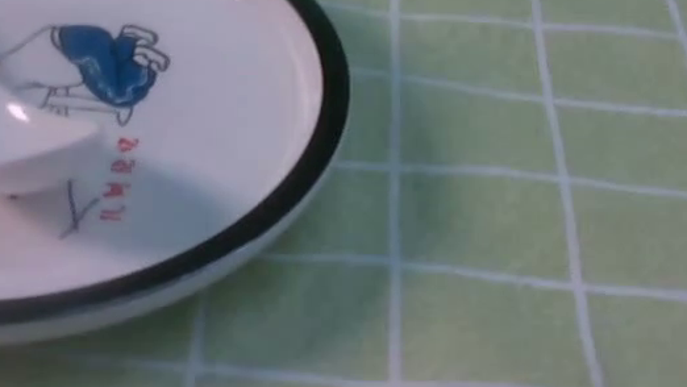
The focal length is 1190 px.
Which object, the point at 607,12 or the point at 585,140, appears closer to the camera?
the point at 585,140

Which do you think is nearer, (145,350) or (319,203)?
(145,350)

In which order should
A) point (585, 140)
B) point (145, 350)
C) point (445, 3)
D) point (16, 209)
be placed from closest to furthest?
1. point (145, 350)
2. point (16, 209)
3. point (585, 140)
4. point (445, 3)

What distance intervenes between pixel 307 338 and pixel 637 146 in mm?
124

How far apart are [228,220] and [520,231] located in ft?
0.255

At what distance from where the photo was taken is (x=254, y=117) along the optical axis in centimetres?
32.9

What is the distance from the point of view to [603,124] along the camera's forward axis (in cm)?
35.3

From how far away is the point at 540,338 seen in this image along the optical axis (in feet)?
0.945

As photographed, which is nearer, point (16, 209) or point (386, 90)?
point (16, 209)

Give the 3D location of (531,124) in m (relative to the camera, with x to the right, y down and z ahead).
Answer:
(0.055, -0.020, 0.351)

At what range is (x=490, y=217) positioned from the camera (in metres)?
0.319

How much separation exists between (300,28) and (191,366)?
0.115 m

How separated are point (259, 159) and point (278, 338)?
0.055 m

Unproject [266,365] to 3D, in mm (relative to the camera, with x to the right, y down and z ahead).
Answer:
(-18, 40, 276)

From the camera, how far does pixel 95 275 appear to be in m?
0.283

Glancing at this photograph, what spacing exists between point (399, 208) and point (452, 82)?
0.061m

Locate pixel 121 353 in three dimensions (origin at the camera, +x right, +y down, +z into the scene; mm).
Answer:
(-51, 37, 275)

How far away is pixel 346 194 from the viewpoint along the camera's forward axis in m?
0.321

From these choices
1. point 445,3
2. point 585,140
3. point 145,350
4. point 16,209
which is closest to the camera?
point 145,350

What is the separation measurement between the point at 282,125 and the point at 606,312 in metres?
0.099

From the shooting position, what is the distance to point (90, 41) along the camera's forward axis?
35.6 cm

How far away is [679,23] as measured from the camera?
1.304 ft

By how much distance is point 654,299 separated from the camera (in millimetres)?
301
